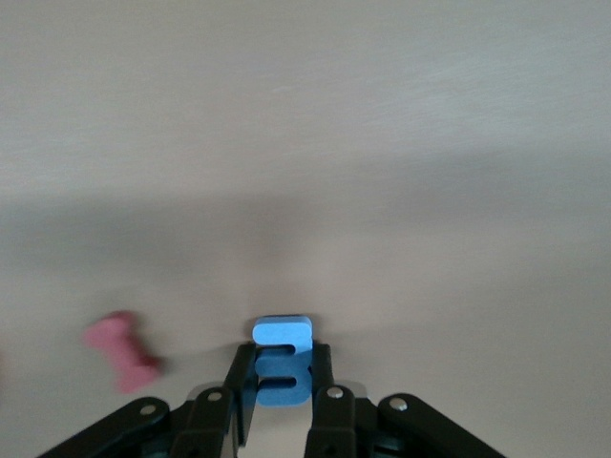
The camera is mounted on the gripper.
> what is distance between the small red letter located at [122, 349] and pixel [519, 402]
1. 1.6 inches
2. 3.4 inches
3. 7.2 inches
3.
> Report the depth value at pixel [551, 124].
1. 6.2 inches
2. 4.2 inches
1.
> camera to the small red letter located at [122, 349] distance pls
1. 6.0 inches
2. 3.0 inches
1.
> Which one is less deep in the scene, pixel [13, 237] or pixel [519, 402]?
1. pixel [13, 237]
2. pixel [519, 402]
1.
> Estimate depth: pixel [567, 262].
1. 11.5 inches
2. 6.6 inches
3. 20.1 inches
2.
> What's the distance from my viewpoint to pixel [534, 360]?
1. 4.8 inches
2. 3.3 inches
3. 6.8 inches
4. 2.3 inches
3.
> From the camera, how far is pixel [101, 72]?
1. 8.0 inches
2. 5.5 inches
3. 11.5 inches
2.
